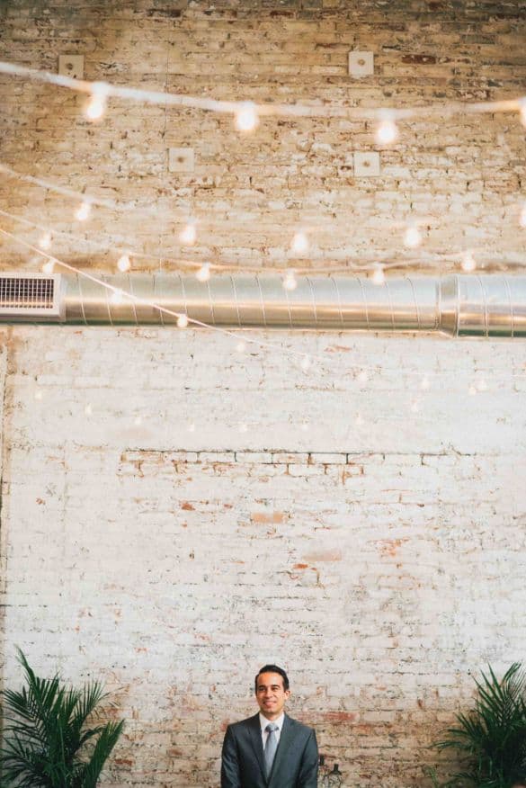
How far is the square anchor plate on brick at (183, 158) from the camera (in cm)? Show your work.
Edges: (168, 160), (195, 160)
True size ≈ 18.3 cm
Apparent size = 195 - 168 = 27 px
Focal length ≈ 840 px
Depth = focal length × true size / apparent size = 840 × 18.3 / 27 = 569.3 cm
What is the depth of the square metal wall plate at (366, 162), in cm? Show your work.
Edges: (353, 164), (380, 164)
True size ≈ 18.5 cm
Apparent size = 380 - 353 = 27 px
Depth = focal length × true size / apparent size = 840 × 18.5 / 27 = 575.6 cm
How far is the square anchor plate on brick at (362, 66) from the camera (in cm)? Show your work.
Edges: (360, 50), (360, 78)
True size ≈ 19.2 cm
Apparent size = 78 - 50 = 28 px
Depth = focal length × true size / apparent size = 840 × 19.2 / 28 = 576.0 cm
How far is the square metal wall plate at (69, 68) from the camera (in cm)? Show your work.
Edges: (57, 67), (84, 67)
True size ≈ 18.1 cm
Apparent size = 84 - 57 = 27 px
Depth = focal length × true size / apparent size = 840 × 18.1 / 27 = 563.1 cm
